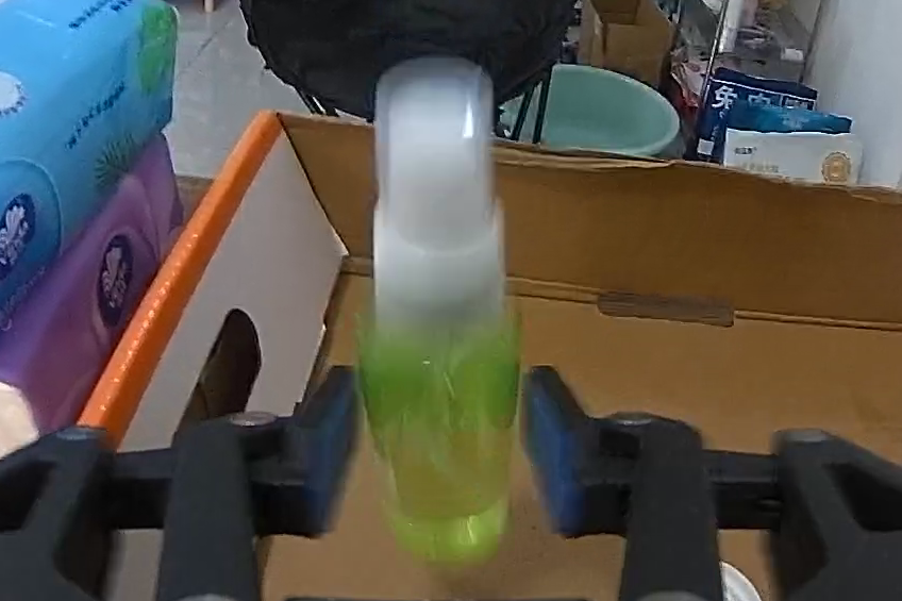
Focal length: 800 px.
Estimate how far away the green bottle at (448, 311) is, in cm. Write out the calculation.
True size ~ 2.3 cm
Edge pixels: (371, 311), (510, 311)
Size in the image = 510 - 371 = 139 px
Distance from the camera = focal length * true size / size in the image = 800 * 2.3 / 139 = 13.2 cm
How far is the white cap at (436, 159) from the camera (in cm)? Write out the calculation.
True size ~ 4.2 cm
Edge pixels: (435, 58), (439, 325)
Size in the image = sqrt((439 - 435)**2 + (325 - 58)**2) = 267 px
Distance from the camera = focal length * true size / size in the image = 800 * 4.2 / 267 = 12.6 cm
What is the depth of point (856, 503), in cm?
8.1
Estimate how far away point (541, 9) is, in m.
1.348
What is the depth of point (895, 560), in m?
0.061
